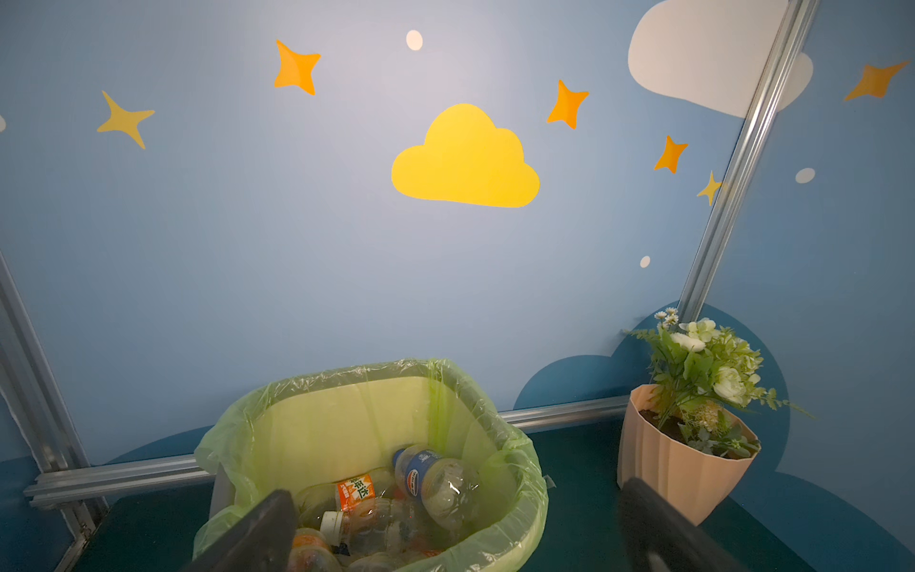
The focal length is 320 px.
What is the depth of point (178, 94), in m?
0.365
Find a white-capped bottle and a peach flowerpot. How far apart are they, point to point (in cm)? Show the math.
White-capped bottle: at (436, 479), depth ≈ 34.7 cm
Peach flowerpot: at (691, 477), depth ≈ 51.5 cm
Gap in the image plane ≈ 41.1 cm
Depth gap = 51.5 - 34.7 = 16.8 cm
Distance = sqrt(gap in the image plane^2 + depth gap^2) = sqrt(41.1^2 + 16.8^2) = 44.4 cm
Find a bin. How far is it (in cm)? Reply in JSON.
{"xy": [319, 427], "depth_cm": 38.6}
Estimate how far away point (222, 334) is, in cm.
48.2
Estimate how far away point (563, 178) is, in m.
0.547
